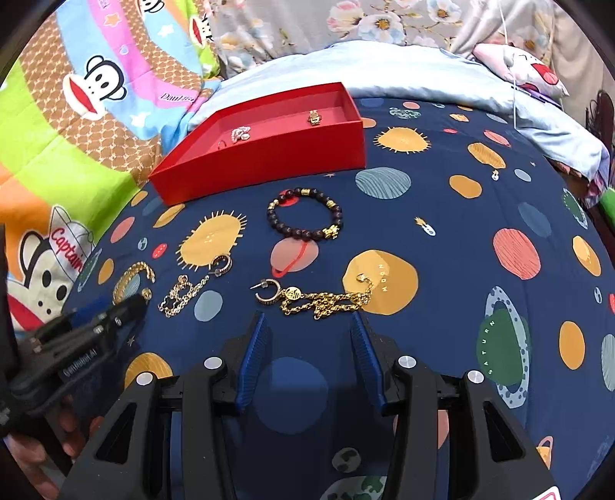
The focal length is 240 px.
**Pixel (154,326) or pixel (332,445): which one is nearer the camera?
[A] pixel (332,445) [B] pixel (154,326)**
A

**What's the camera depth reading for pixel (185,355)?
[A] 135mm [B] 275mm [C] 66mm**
A

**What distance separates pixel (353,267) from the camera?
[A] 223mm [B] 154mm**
B

